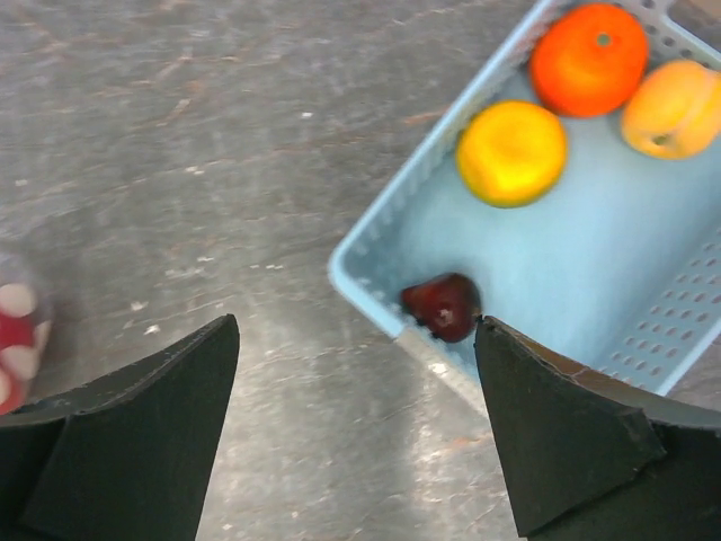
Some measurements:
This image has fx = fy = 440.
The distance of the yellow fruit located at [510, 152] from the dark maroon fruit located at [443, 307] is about 0.115 m.
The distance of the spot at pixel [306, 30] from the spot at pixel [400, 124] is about 0.116 m.
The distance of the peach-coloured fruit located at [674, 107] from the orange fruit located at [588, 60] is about 0.064 m.
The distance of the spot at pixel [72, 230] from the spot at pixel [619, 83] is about 0.453 m.
